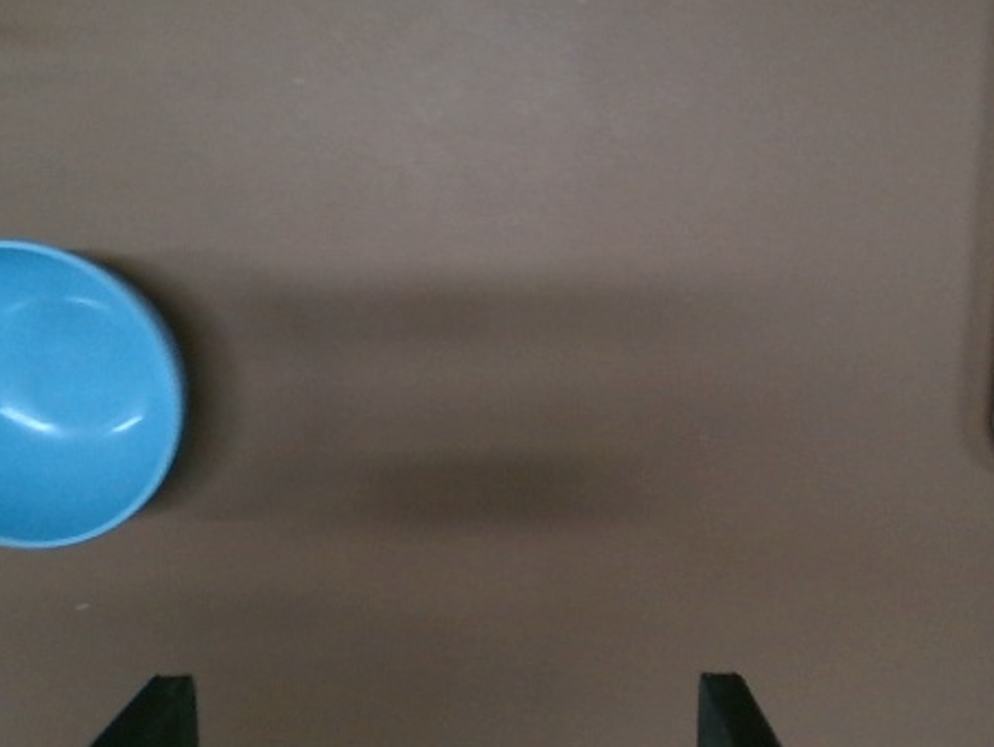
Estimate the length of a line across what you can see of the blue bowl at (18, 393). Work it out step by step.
Actual span ≈ 13.4 cm
Edge pixels: (17, 242), (17, 546)
Apparent span = 546 - 242 = 304 px
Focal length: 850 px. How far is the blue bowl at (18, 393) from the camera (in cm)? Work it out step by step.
Depth = focal length × actual span / apparent span = 850 × 13.4 / 304 = 37.5 cm
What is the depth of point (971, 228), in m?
0.41
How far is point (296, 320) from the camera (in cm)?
40.9
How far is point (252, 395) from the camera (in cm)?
41.5
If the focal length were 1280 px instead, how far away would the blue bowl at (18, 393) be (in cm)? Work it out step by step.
Depth = focal length × actual span / apparent span = 1280 × 13.4 / 304 = 56.4 cm
